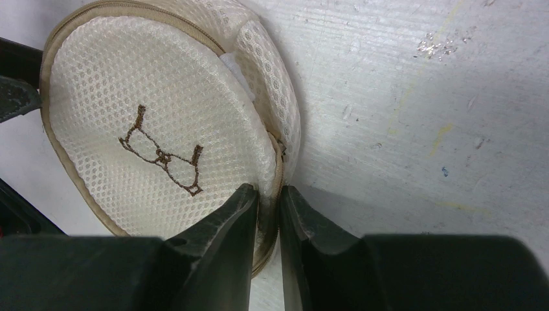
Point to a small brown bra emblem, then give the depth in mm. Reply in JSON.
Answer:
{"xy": [165, 156], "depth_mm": 162}

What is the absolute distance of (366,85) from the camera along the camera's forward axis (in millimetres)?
125

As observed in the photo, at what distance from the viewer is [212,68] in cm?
12.3

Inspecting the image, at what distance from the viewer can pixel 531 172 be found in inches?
4.08

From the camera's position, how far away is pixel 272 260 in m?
0.17

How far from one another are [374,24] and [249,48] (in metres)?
0.06

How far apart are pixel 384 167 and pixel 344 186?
0.02 m

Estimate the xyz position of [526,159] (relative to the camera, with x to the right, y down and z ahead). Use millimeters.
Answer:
(95, 1, 104)

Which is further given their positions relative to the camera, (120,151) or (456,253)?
(120,151)

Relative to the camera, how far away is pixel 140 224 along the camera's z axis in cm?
18.9

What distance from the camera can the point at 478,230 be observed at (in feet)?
0.38

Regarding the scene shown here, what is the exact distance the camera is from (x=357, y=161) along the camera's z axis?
134mm

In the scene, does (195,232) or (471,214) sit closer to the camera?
(195,232)

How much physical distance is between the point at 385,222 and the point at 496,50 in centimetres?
8.2

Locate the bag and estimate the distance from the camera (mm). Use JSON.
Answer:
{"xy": [129, 110], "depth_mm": 157}

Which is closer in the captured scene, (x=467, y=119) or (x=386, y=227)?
(x=467, y=119)

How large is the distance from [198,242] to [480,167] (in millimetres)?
111

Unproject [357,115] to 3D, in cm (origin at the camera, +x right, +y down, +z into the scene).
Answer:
(3.9, -1.8, 13.0)

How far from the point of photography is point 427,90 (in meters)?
0.11
